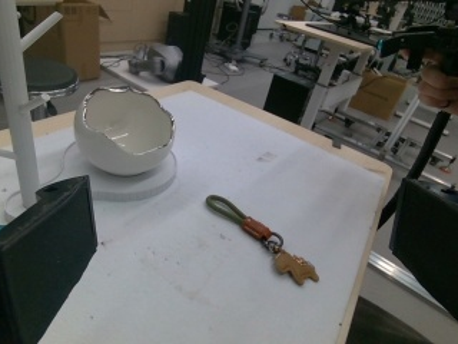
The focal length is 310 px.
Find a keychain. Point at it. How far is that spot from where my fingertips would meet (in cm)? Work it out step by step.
Where the fingertips would meet: at (238, 192), depth ≈ 11.4 cm
Keychain: at (291, 264), depth ≈ 37.5 cm
Forward = object depth − fingertip depth = 37.5 − 11.4 = 26.1 cm
Right of the fingertips ≈ 8.6 cm
Down from the fingertips ≈ 10.4 cm
Total distance = √(forward² + right² + down²) = √(26.1² + 8.6² + 10.4²) = 29.4 cm
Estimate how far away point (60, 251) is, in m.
0.069
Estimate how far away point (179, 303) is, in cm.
31.3
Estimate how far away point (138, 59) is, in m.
2.604
